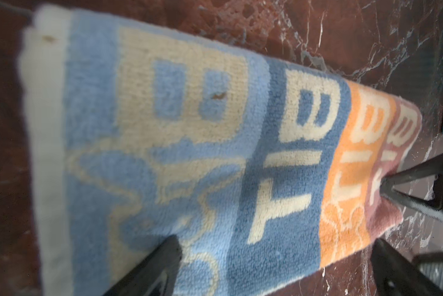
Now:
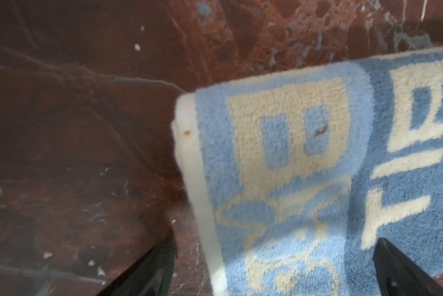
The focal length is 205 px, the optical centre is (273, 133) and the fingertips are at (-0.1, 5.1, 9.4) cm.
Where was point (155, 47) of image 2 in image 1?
out of view
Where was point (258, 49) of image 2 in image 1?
[187, 25]
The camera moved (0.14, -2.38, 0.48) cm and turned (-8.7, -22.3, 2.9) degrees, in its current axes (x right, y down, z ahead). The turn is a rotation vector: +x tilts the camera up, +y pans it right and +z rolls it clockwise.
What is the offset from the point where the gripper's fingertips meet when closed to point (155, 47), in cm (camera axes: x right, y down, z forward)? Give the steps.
Match in image 1: out of view, so can't triangulate
Depth by eye ≈ 7.5 cm
Right of the camera ≈ -4.3 cm
Down from the camera ≈ -2.9 cm
Offset = (right, down, depth) - fingertips = (-4.3, -2.9, 7.5) - (-0.1, 5.1, 9.4) = (-4.2, -8.0, -1.9) cm
Between the fingers? no
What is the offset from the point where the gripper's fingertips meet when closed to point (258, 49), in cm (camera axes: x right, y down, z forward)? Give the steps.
Match in image 1: (187, 25)
Lens distortion: small
Without the rotation = (187, 25) rotated by (8.7, 22.3, -2.9) degrees = (262, -4)
Shift in y = -4 - 49 = -53 px
Pixels from centre = -4 - 133 = -137 px
Depth = (focal length * move down - pixels from centre * move ahead) / shift = (205 * (-2.38) - (-137) * 0.48) / (-53) = (-487.9 - (-65.76)) / (-53) = -422.14 / (-53) = 8.0 cm
Right of the camera ≈ -0.6 cm
Down from the camera ≈ -3.1 cm
Offset = (right, down, depth) - fingertips = (-0.6, -3.1, 8.0) - (-0.1, 5.1, 9.4) = (-0.5, -8.2, -1.4) cm
Between the fingers? no
